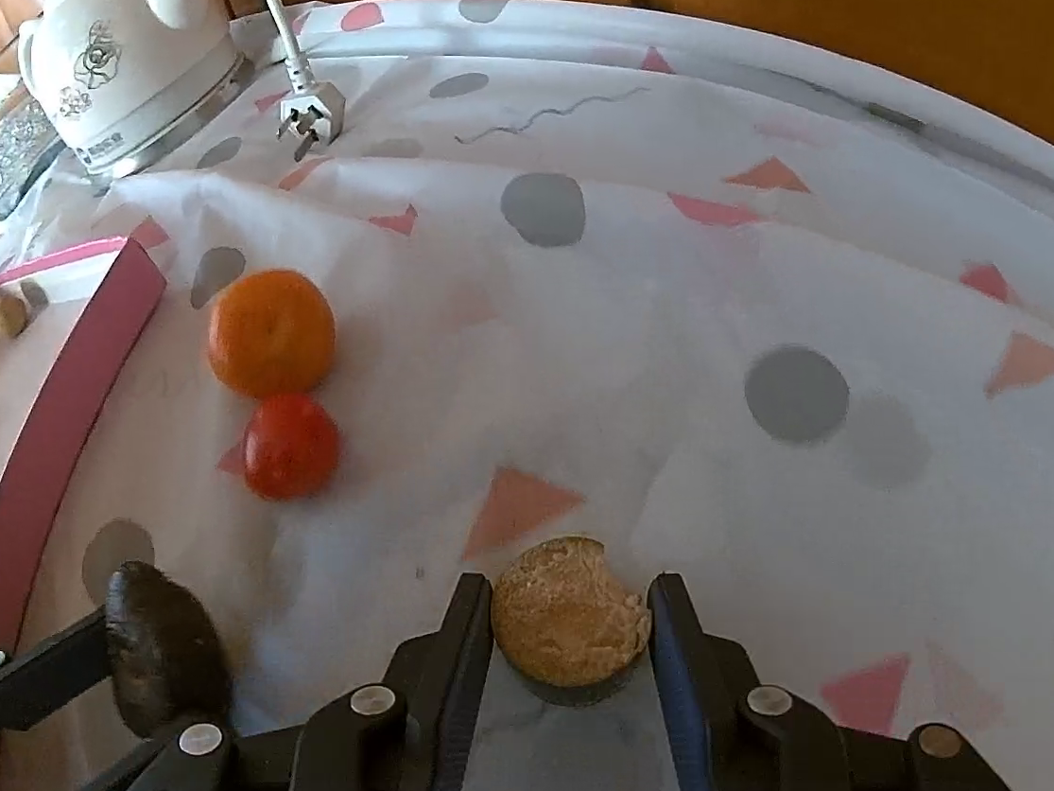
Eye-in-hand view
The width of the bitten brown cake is 1.1 inches.
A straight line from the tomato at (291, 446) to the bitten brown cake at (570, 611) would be 3.3 inches long.
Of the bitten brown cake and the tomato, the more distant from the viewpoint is the tomato.
